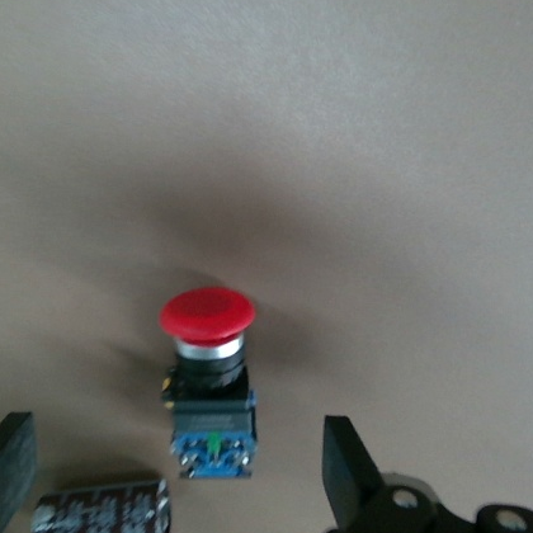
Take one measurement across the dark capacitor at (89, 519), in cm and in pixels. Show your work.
Real span ≈ 6.6 cm
Opposite edges: (31, 526), (171, 510)
Apparent span = √((171 − 31)² + (526 − 510)²) = 141 px
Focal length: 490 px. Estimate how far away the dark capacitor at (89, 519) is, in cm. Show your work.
Depth = focal length × real span / apparent span = 490 × 6.6 / 141 = 22.9 cm
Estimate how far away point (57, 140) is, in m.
0.203
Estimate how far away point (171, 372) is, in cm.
22.3
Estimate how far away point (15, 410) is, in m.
0.238
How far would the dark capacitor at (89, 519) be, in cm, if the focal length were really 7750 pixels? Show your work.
Depth = focal length × real span / apparent span = 7750 × 6.6 / 141 = 362.8 cm
